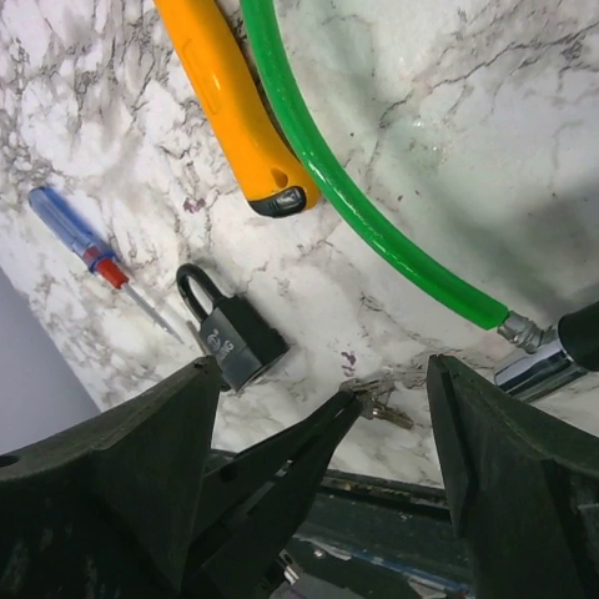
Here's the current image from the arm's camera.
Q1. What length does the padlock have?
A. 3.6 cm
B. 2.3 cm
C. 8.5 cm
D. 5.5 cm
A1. C

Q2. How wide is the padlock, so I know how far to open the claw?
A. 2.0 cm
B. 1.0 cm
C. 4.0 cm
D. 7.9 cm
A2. C

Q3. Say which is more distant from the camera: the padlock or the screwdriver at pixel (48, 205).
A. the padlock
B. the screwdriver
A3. B

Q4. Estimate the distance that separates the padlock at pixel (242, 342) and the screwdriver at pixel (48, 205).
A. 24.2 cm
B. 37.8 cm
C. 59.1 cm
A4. A

